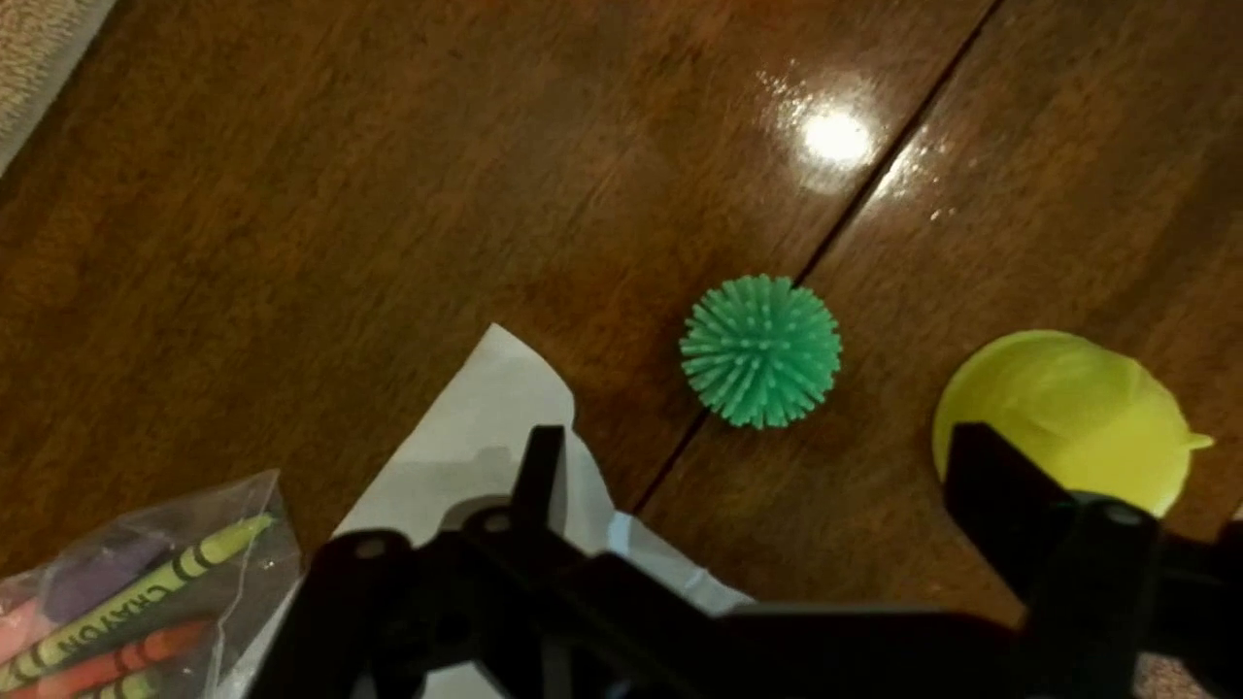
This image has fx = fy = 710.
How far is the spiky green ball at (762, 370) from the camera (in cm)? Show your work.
Real size: about 3.6 cm
Endpoints: (754, 275), (767, 428)
Size in the image = sqrt((767 - 754)^2 + (428 - 275)^2) = 154 px
Depth = focal length * real size / size in the image = 710 * 3.6 / 154 = 16.6 cm
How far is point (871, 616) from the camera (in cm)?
9.5
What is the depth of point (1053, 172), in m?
0.191
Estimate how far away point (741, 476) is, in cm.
19.7
